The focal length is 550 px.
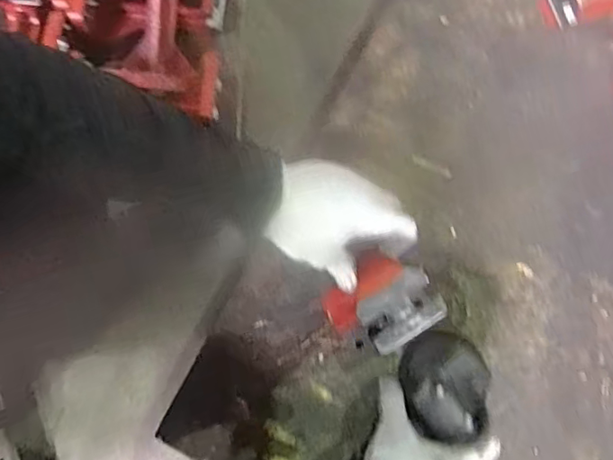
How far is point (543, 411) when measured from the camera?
2.104ft

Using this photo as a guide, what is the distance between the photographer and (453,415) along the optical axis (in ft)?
1.560

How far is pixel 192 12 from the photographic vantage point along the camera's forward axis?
0.673 metres

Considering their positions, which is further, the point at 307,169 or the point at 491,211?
the point at 491,211

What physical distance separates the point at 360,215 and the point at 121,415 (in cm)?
47.2

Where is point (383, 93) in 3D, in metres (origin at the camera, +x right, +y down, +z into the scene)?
(0.097, -0.173, 0.682)

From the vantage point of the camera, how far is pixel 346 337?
2.139 feet

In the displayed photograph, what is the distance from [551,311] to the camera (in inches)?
25.57

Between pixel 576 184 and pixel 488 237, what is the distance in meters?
0.127

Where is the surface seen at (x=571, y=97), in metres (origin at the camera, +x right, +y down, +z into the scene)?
(0.334, -0.168, 0.679)

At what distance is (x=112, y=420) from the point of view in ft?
2.376

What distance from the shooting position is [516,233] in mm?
657

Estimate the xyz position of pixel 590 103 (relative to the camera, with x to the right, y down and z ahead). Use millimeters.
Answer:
(356, -159, 675)

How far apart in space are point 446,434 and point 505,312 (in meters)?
0.225

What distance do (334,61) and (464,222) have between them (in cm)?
34.5

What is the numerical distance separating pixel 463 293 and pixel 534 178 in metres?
0.166

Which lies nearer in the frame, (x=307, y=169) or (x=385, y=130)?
(x=307, y=169)

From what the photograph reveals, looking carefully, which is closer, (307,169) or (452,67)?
(307,169)

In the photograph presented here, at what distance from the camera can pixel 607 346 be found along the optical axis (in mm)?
649

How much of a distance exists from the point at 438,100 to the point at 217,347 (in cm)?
40.8

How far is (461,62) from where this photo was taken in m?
0.700
